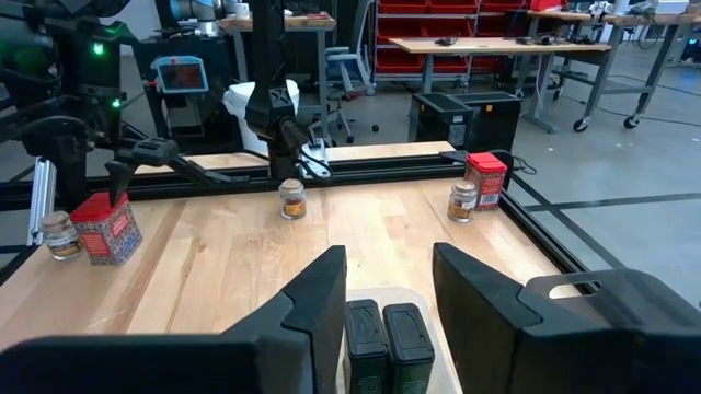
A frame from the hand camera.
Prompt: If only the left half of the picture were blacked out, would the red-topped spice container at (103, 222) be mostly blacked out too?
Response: yes

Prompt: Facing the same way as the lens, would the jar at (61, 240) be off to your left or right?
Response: left

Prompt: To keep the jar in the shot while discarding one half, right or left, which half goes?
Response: right

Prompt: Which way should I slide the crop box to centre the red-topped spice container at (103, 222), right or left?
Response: left

